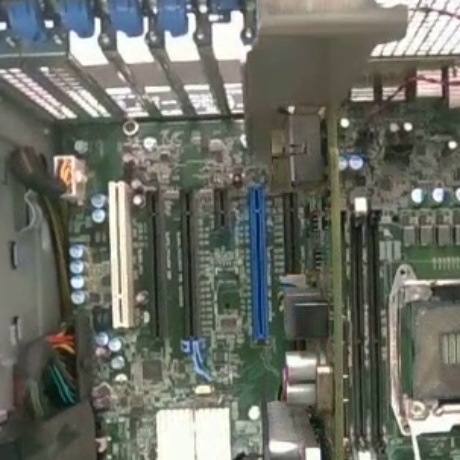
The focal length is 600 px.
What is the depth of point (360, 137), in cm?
35.8
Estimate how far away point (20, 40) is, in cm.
25.1
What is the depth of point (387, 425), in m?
0.361
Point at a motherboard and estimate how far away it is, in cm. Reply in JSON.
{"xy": [204, 284], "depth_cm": 36.2}
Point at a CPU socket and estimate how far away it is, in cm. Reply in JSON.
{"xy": [451, 327], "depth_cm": 35.8}
